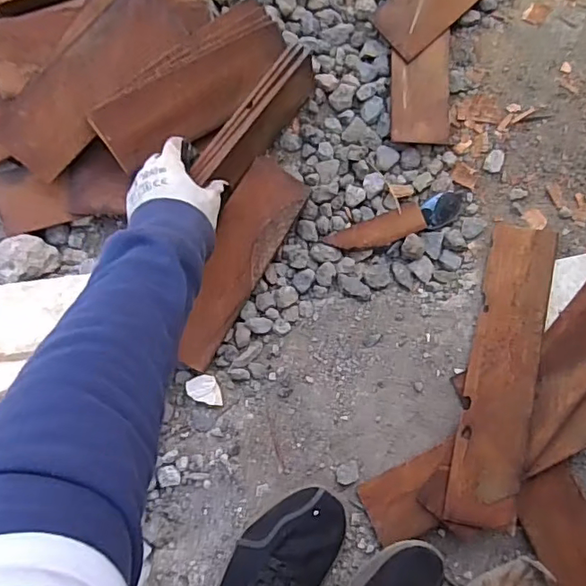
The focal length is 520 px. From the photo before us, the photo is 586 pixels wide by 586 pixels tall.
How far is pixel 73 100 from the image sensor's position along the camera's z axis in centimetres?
61.8

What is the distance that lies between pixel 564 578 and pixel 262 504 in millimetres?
353

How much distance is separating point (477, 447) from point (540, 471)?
0.259 ft

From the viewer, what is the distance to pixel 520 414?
22.08 inches

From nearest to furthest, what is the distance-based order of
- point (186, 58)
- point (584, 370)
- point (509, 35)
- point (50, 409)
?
point (50, 409) → point (584, 370) → point (186, 58) → point (509, 35)

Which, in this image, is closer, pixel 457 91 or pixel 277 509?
pixel 277 509

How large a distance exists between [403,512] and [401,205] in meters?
0.371

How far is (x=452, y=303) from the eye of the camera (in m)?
0.631

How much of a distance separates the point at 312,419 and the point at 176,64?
0.440 m

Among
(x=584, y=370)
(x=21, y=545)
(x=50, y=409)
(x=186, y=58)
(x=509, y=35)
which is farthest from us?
(x=509, y=35)

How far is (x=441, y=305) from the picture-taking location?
0.634 m

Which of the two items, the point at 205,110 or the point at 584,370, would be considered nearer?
the point at 584,370

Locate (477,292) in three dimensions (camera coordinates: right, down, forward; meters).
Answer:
(0.232, 0.000, 0.626)

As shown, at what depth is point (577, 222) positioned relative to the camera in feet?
2.084

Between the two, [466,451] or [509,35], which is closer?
[466,451]

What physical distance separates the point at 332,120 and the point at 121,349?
447 millimetres

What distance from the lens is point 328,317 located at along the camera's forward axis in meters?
0.645

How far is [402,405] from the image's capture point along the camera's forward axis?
2.002 feet

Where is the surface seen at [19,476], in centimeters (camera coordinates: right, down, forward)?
(-13.8, 9.4, 28.5)

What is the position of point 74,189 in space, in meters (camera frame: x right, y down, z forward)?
(-0.256, -0.123, 0.664)

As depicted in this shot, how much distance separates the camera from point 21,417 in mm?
312

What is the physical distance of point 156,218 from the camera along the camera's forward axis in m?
0.482

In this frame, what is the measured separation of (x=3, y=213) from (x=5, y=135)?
93 mm
